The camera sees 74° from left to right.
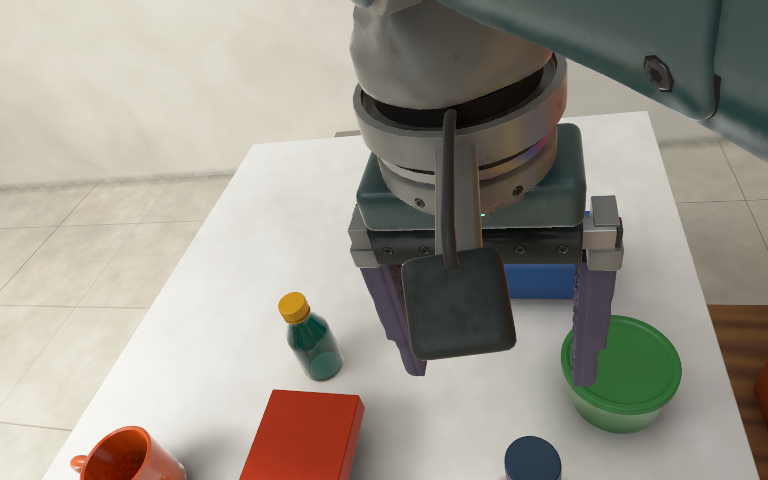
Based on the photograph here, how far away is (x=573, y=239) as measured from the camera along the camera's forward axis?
0.603 ft

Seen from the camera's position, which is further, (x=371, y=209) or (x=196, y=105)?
(x=196, y=105)

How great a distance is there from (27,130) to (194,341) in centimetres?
265.9

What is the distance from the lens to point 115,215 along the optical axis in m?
2.548

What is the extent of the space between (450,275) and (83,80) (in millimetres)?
2732

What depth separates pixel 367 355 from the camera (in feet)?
1.873

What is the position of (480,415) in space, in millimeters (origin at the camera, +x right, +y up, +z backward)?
(93, -169, -492)

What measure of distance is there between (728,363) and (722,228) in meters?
0.990

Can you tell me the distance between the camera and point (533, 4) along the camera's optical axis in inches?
2.65

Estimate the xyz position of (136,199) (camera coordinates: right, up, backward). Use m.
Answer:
(-1.263, 0.207, -2.614)

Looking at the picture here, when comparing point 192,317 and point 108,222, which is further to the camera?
point 108,222

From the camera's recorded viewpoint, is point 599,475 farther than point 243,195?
No

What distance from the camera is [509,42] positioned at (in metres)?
0.140

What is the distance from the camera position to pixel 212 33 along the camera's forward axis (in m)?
2.056

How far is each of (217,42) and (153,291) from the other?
1041 mm

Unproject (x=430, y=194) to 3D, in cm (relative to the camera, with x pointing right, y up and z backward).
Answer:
(1.5, 1.5, -16.6)

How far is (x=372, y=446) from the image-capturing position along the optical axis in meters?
0.494

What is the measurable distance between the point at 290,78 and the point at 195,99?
1.608 feet

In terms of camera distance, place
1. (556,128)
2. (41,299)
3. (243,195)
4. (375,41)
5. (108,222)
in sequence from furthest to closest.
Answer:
(108,222)
(41,299)
(243,195)
(556,128)
(375,41)

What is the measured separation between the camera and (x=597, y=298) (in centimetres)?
21.9

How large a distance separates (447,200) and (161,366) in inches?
23.90

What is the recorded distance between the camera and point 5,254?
2.514m

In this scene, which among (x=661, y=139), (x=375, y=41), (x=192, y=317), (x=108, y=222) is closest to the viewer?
(x=375, y=41)
